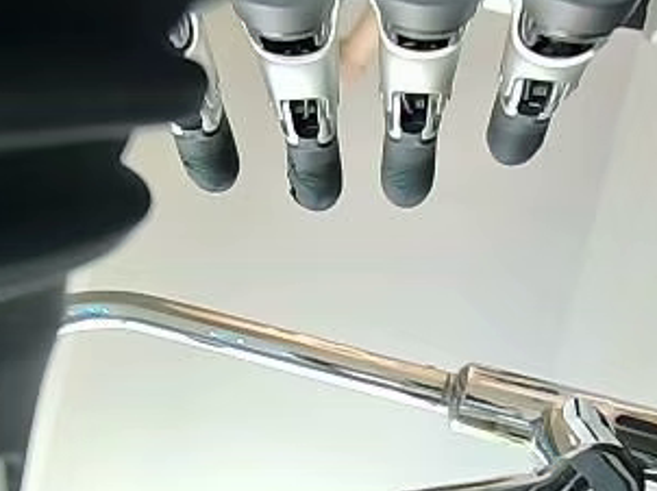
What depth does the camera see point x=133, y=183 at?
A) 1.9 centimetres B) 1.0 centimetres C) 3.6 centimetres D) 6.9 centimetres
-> D) 6.9 centimetres
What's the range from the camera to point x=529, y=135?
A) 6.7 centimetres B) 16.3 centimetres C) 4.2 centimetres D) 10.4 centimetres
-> B) 16.3 centimetres
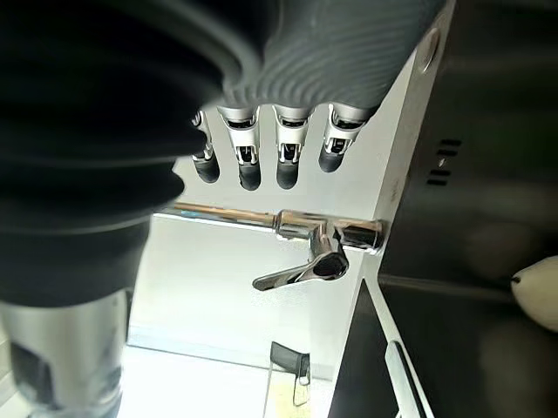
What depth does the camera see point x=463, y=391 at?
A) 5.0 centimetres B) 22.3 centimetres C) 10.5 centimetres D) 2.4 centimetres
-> B) 22.3 centimetres
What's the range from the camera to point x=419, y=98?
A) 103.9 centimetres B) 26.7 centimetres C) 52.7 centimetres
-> B) 26.7 centimetres
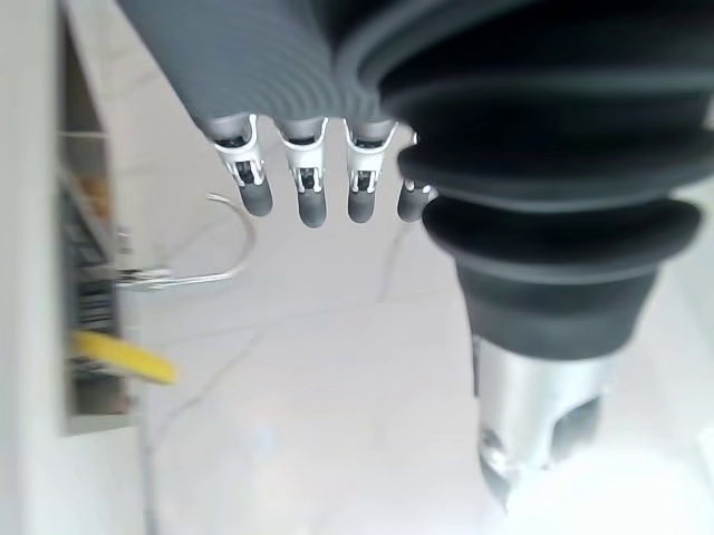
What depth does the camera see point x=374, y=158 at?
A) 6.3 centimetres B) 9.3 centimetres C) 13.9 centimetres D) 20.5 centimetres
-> C) 13.9 centimetres
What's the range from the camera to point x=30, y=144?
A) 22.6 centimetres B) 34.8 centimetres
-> B) 34.8 centimetres
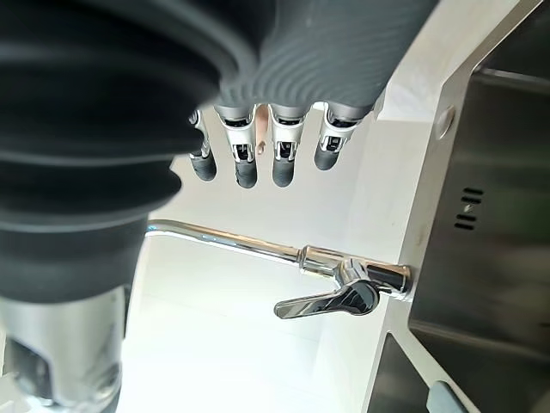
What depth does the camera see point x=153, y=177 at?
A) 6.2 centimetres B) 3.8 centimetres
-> A) 6.2 centimetres
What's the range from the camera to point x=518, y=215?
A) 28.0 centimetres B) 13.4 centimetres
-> A) 28.0 centimetres
